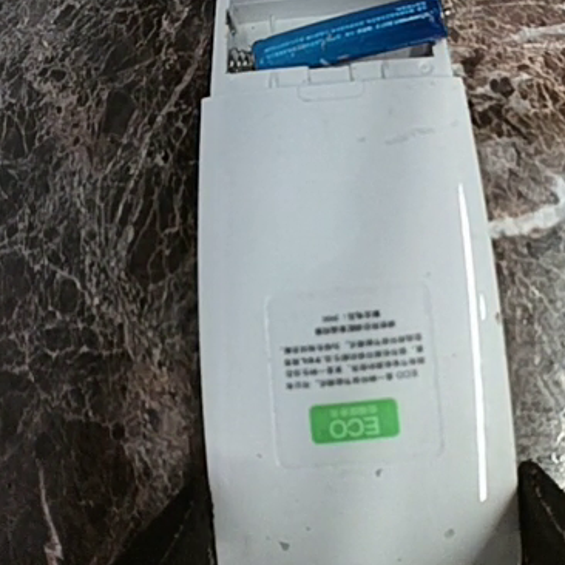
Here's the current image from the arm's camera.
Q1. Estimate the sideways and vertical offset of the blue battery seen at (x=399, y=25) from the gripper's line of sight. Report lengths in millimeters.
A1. right by 6 mm, up by 80 mm

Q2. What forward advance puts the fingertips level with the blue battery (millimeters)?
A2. 49 mm

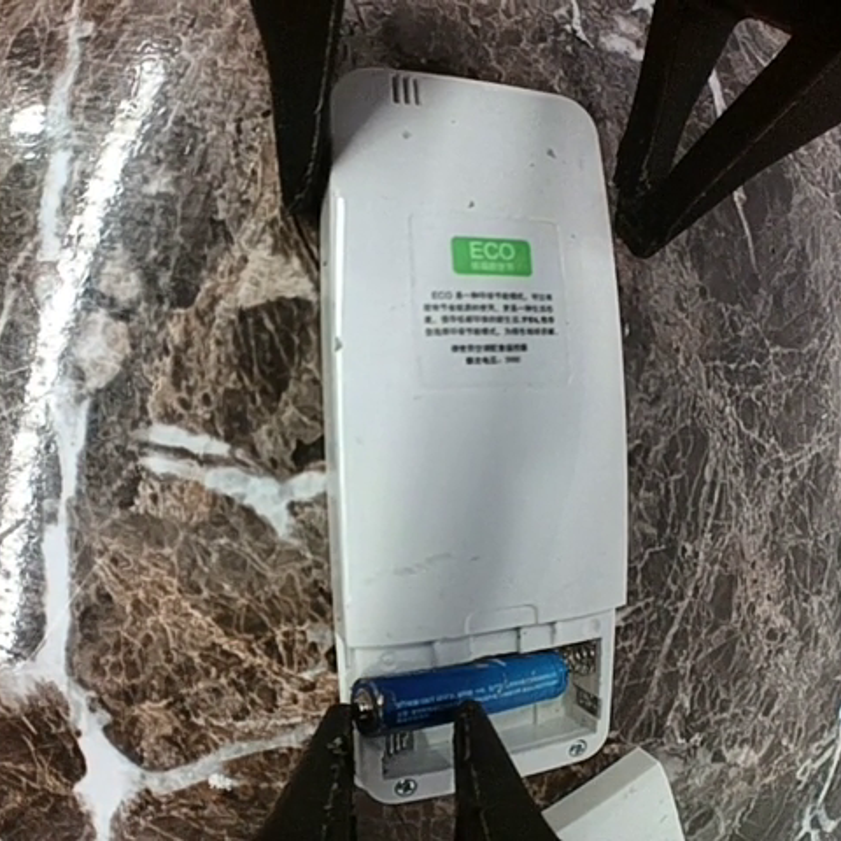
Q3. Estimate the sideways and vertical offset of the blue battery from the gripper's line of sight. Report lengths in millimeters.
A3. right by 2 mm, up by 11 mm

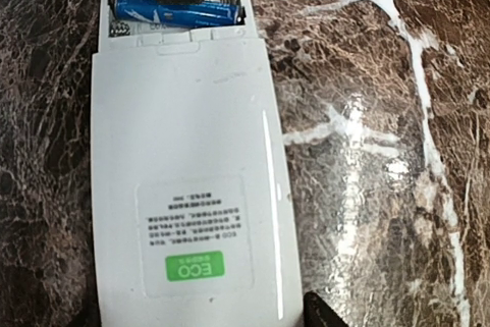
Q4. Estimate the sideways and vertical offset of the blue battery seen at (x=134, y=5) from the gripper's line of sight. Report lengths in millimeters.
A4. left by 23 mm, up by 80 mm

